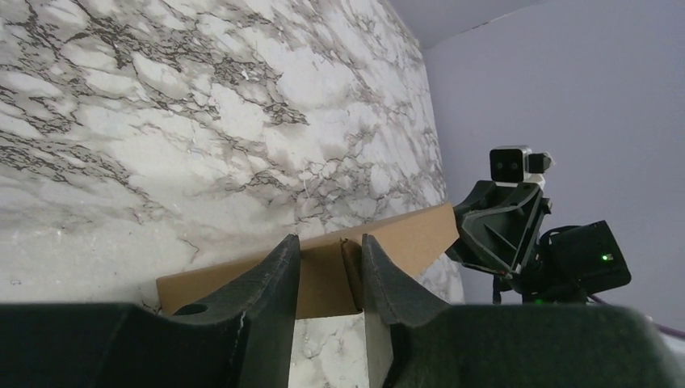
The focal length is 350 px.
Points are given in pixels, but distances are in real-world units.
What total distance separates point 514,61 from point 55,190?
2.961ft

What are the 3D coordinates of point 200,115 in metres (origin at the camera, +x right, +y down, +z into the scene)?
(-0.105, -0.060, 0.253)

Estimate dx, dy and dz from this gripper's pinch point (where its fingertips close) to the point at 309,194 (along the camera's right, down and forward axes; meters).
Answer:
(-0.029, -0.023, 0.205)

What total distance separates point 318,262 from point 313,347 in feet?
0.679

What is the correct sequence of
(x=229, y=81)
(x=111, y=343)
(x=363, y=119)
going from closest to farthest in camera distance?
(x=111, y=343) < (x=229, y=81) < (x=363, y=119)

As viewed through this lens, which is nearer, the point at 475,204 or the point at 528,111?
the point at 475,204

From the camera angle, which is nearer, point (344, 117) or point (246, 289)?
point (246, 289)

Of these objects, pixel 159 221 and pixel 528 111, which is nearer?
pixel 159 221

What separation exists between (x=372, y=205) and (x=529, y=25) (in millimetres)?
656

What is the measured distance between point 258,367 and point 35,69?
0.642ft

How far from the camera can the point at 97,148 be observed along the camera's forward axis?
18.9 centimetres

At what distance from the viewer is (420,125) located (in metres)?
0.748

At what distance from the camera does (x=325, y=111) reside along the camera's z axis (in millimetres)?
411

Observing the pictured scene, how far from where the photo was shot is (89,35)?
0.640 ft

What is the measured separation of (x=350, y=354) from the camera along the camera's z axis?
0.370 metres

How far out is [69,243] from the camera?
6.73 inches

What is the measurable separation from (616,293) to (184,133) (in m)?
0.838

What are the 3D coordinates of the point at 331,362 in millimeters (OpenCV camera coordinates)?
(-14, 159, 338)

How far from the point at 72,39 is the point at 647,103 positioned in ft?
2.984

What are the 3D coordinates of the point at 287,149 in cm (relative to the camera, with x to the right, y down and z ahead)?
(-5.6, -4.6, 33.5)

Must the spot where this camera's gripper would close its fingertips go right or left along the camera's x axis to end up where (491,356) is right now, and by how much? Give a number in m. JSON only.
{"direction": "right", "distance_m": 0.020}

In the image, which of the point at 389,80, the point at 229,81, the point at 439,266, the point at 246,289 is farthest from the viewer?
the point at 439,266

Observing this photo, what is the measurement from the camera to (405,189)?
0.599 meters

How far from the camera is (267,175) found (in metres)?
0.305

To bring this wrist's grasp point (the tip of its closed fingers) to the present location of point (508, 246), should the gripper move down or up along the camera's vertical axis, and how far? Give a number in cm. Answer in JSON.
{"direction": "down", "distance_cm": 2.8}

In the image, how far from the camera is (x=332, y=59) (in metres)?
0.449

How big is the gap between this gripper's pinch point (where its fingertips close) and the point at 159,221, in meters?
0.125
